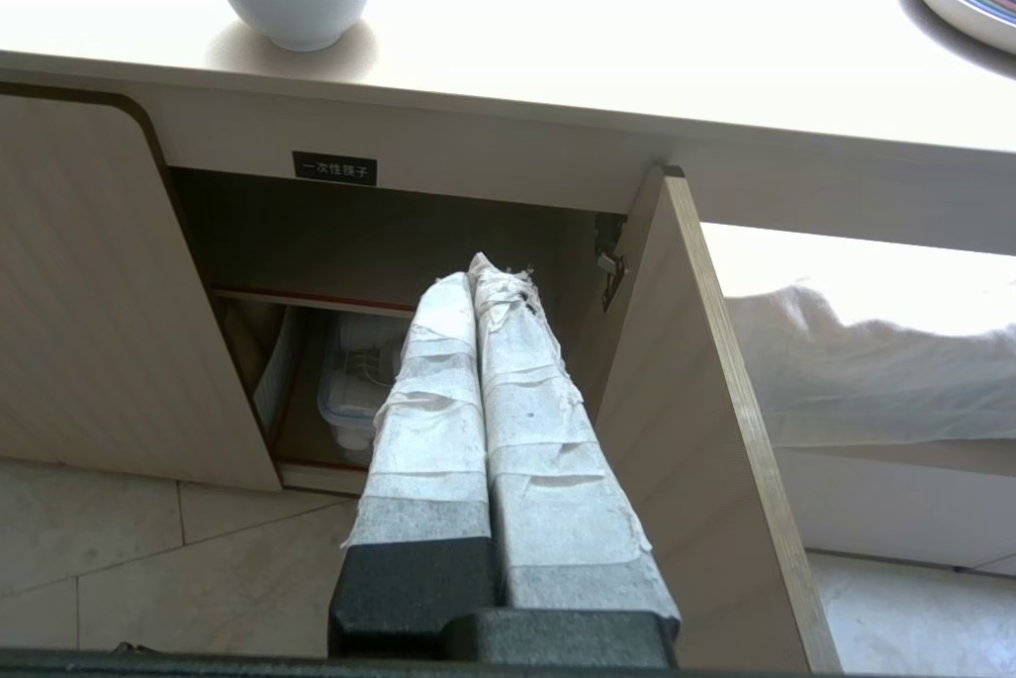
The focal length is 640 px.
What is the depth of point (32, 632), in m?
1.077
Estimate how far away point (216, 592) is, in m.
1.129
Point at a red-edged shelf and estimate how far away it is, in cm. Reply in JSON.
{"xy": [311, 302], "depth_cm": 86.6}
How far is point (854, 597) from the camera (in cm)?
116.3
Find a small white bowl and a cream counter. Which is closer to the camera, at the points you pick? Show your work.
Small white bowl: at (295, 2), depth ≈ 39.3 cm
Cream counter: at (577, 74), depth ≈ 44.3 cm
Compare the depths: 39.3 < 44.3
Answer: small white bowl
